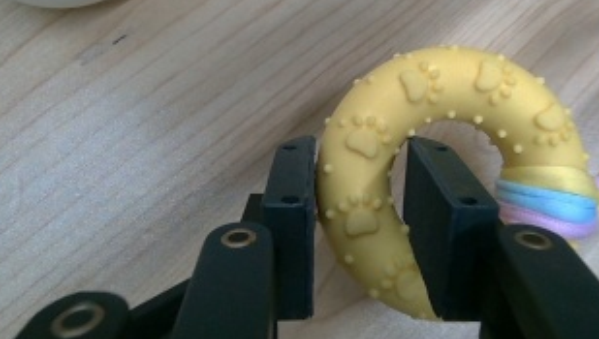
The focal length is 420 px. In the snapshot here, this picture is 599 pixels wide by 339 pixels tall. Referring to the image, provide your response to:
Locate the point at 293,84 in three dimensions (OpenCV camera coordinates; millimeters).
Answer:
(-2, -29, 139)

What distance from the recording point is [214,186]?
134 mm

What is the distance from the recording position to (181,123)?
0.136 metres

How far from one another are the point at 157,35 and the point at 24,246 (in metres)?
0.077

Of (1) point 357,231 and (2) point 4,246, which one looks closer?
(1) point 357,231

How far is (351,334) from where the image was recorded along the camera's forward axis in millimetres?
129

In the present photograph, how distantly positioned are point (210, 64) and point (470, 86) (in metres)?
0.086

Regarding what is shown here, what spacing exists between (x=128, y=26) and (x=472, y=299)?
131 millimetres

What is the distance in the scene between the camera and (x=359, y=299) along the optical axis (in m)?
0.130

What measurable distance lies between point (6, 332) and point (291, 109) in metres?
0.107

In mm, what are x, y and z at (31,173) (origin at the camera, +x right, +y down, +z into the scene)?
(-83, 1, 133)

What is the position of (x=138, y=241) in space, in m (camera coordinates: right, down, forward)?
(-0.049, 0.022, 0.131)

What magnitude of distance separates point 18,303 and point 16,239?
1.9 cm

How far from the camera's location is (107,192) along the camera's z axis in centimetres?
13.3

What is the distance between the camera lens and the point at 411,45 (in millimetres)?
141

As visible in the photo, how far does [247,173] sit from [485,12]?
10.1 cm

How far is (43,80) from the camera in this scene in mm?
138

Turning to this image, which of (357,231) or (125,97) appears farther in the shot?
(125,97)

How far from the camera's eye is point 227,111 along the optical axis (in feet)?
0.450

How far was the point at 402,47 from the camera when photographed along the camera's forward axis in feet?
0.463

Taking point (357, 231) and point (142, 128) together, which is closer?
point (357, 231)
